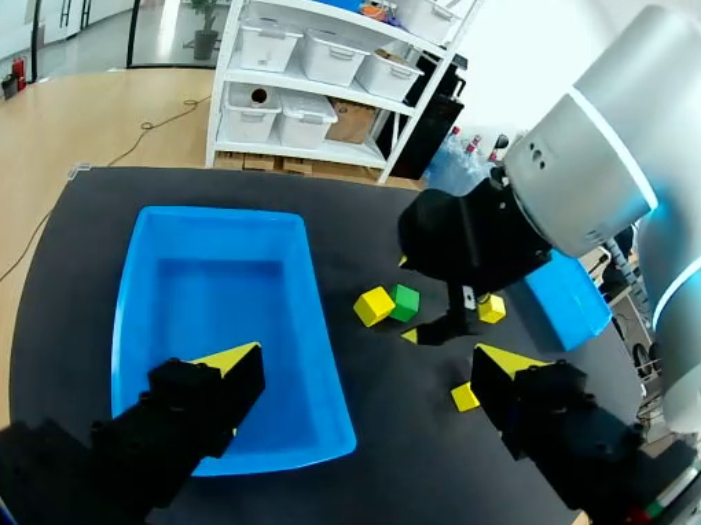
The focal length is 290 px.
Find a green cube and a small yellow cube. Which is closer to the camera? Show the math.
Green cube: pixel (406, 298), depth ≈ 33.4 cm
Small yellow cube: pixel (465, 400), depth ≈ 28.1 cm
Depths: 28.1 < 33.4
Closer: small yellow cube
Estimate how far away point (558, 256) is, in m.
0.58
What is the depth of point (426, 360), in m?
0.32
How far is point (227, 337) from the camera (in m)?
0.24
